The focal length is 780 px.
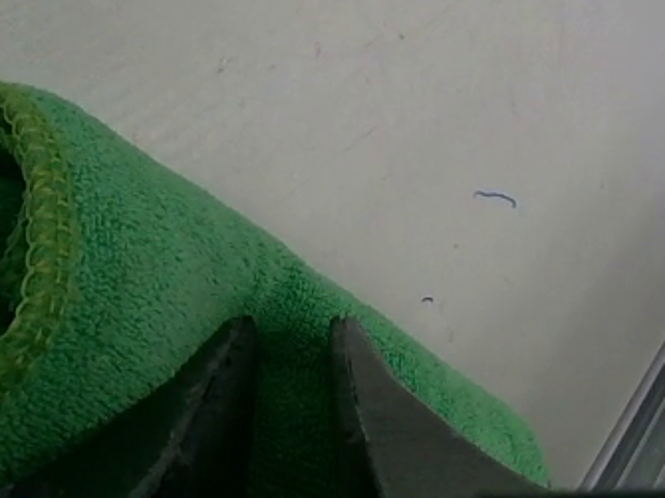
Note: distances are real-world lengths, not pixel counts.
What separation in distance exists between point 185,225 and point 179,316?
1.5cm

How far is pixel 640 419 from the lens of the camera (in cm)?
34.0

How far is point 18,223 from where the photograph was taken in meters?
0.116

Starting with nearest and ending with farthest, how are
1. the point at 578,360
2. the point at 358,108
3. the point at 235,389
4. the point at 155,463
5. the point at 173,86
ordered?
1. the point at 155,463
2. the point at 235,389
3. the point at 173,86
4. the point at 358,108
5. the point at 578,360

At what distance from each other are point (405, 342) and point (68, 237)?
8.2 centimetres

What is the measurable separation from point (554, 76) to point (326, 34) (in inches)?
4.40

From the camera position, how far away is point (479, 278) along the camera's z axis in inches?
9.79

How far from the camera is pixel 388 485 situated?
76mm

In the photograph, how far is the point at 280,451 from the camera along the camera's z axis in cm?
13.8

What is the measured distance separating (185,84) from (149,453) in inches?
3.89

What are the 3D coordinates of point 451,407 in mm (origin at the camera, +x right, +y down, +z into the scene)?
(25, 33, 166)

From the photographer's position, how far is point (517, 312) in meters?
0.267

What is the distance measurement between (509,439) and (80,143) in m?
0.117

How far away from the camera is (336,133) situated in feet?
0.649

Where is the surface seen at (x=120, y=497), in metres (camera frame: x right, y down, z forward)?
(-0.020, 0.023, 0.072)

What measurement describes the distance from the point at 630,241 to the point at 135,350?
26.2cm

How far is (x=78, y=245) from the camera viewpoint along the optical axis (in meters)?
0.106

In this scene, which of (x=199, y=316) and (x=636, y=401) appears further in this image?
(x=636, y=401)

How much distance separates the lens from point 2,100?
11.3cm

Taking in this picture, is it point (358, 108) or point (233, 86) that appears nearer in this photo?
point (233, 86)

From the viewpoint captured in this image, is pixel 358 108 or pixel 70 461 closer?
pixel 70 461

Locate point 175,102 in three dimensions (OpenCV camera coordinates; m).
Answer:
(-0.034, -0.031, 0.164)

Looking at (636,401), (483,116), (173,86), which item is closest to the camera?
(173,86)
